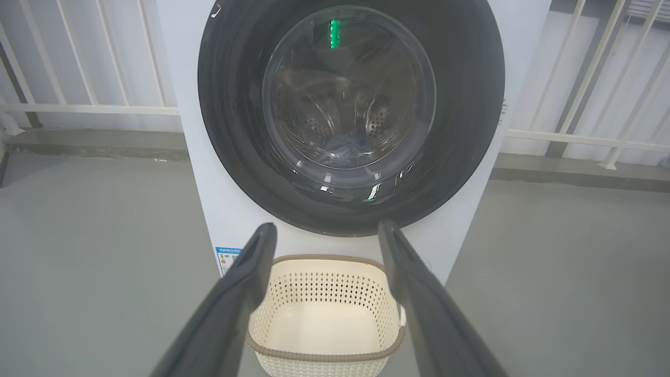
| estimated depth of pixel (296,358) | 37.6 cm |
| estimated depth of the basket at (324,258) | 57.6 cm |
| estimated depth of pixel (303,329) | 56.1 cm |
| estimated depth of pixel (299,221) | 49.8 cm |
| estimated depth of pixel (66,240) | 72.4 cm |
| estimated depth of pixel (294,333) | 55.2 cm |
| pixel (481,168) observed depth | 48.8 cm |
